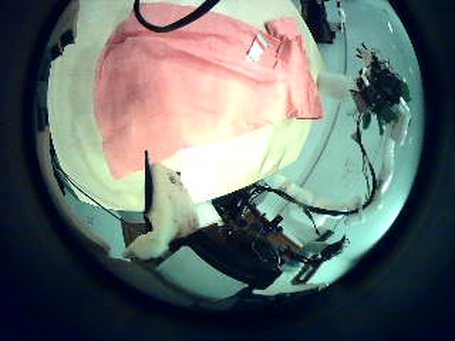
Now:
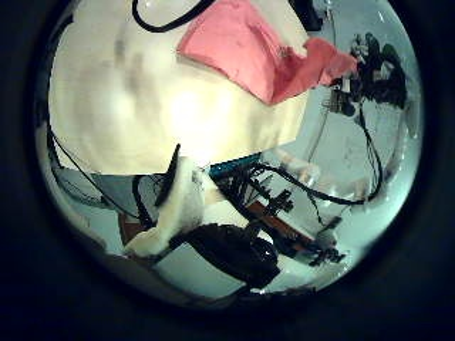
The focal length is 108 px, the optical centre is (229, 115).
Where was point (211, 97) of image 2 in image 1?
[216, 154]
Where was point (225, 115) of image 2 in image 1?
[229, 164]
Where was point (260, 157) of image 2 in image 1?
[260, 179]
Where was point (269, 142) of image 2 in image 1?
[270, 170]
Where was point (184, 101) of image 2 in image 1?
[191, 163]
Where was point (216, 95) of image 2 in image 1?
[222, 151]
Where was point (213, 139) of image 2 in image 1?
[218, 182]
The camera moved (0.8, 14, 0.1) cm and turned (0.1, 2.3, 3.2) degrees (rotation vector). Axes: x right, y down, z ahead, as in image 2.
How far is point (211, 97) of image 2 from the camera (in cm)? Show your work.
Match in image 1: (216, 154)
Lens distortion: small
With the camera's turn undone = (216, 154) rotated by (-0.1, -2.3, -3.2) degrees = (214, 155)
Disparity in y = 155 − 97 = 58 px
Pixels from centre = 155 − 115 = 40 px
Depth = (focal length × move down − pixels from centre × move ahead) / disparity = (108 × 14 − 40 × 0.1) / 58 = (1512 − 4) / 58 = 1508 / 58 = 26.0 cm
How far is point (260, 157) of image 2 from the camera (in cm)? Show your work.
Match in image 1: (260, 179)
Lens distortion: too large to triangulate
Depth by eye ≈ 58.3 cm
